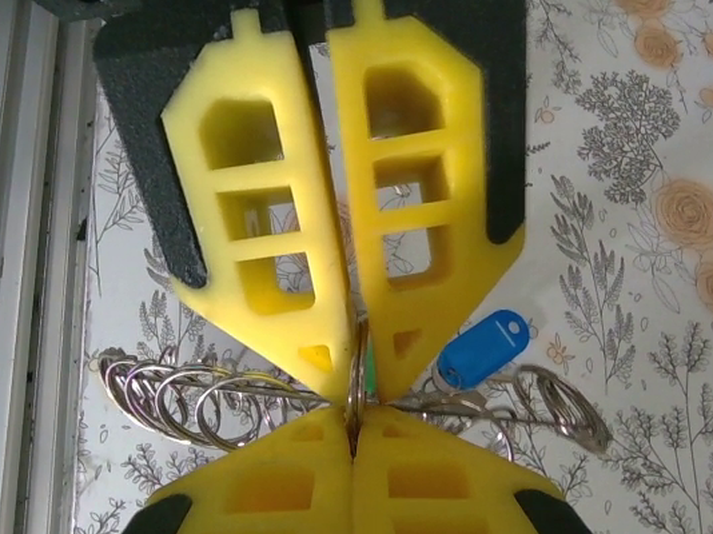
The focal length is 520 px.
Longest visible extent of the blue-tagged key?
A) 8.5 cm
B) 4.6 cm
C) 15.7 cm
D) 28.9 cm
B)
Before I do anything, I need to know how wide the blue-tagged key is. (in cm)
2.1 cm.
